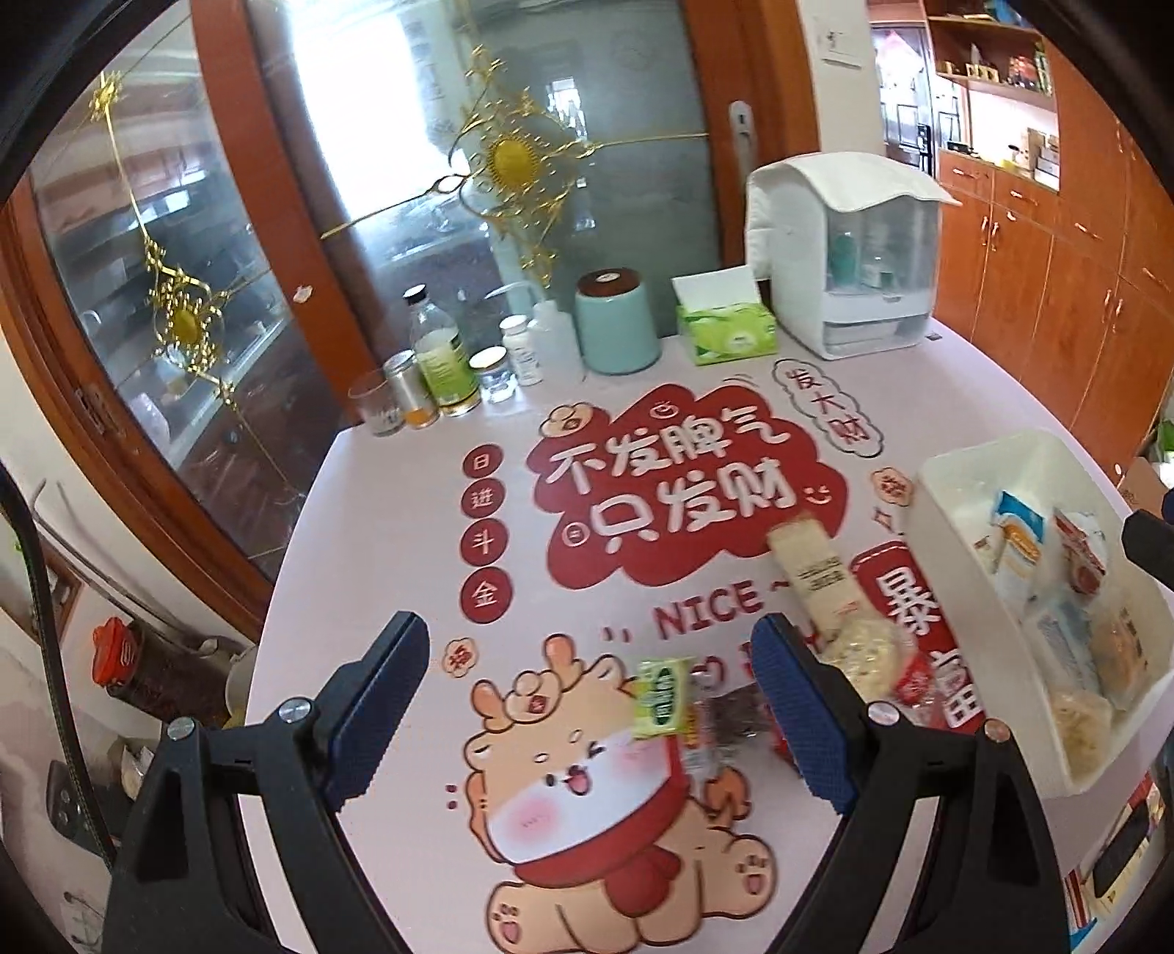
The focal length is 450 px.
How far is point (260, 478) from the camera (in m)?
0.84
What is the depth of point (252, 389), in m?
0.70
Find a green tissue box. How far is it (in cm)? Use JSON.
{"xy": [727, 332], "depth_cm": 57.3}
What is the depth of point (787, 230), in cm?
49.1
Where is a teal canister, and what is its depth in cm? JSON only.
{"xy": [617, 329], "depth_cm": 58.0}
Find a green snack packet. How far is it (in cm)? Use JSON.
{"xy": [662, 680], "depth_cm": 30.7}
